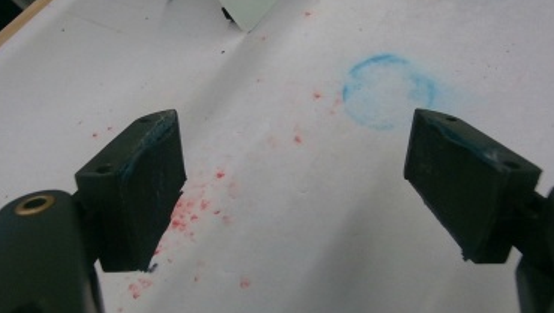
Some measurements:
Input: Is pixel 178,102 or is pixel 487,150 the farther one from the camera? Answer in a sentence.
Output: That's pixel 178,102.
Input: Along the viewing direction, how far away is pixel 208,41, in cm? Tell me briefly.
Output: Somewhere near 24.0 cm.
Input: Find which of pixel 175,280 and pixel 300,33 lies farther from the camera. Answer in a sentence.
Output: I'd go with pixel 300,33.
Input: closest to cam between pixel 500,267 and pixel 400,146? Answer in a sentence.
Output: It looks like pixel 500,267 is nearer.
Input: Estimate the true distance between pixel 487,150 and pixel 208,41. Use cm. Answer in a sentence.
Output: They're about 20.8 cm apart.
